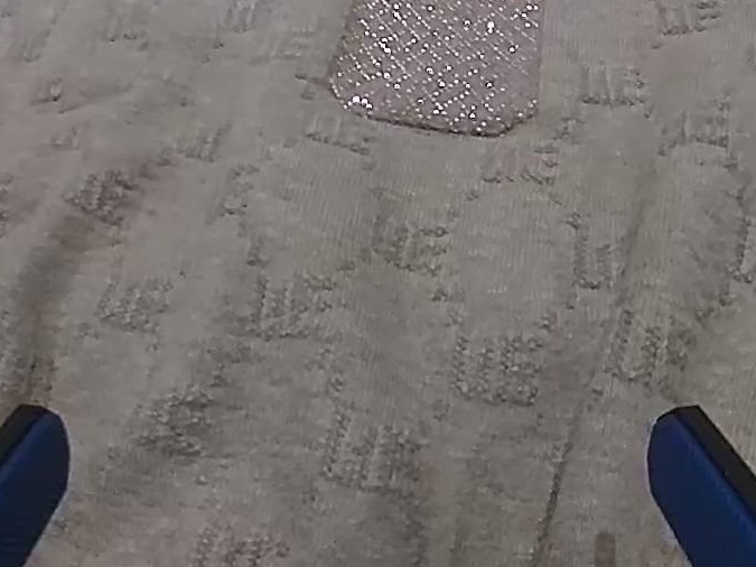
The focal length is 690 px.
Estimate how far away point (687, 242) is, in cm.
17.2
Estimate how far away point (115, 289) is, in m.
0.221
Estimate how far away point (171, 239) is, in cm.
22.7
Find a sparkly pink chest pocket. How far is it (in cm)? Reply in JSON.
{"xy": [439, 57], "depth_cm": 25.9}
